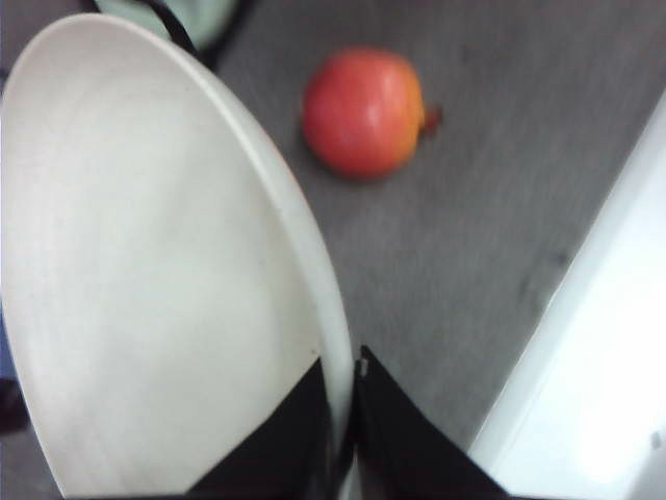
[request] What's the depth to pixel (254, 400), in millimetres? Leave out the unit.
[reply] 148
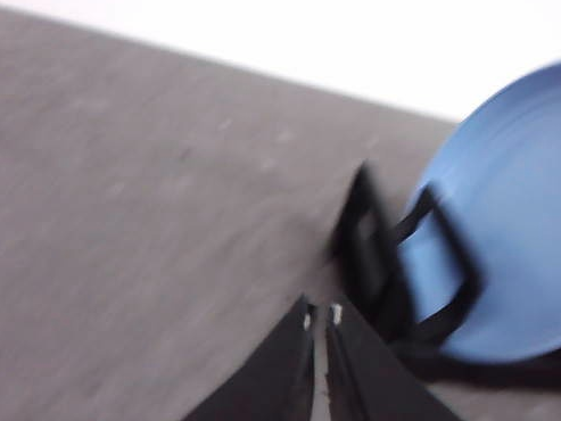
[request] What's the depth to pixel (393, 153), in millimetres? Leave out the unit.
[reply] 600
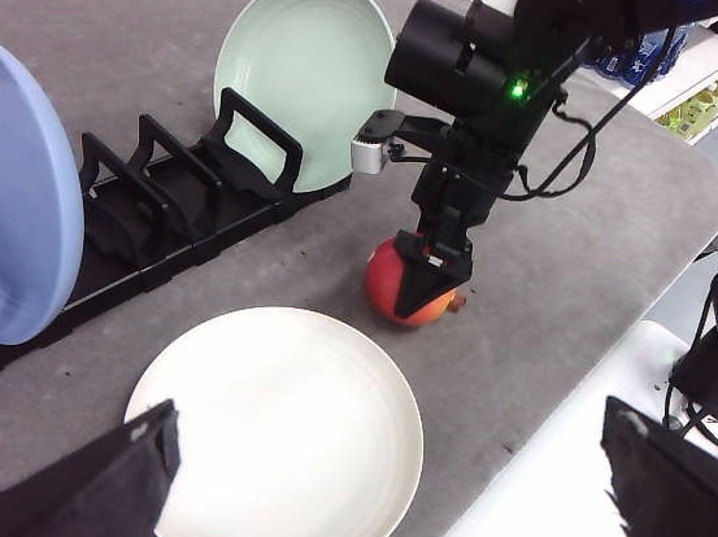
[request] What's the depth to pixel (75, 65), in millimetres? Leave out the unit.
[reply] 668
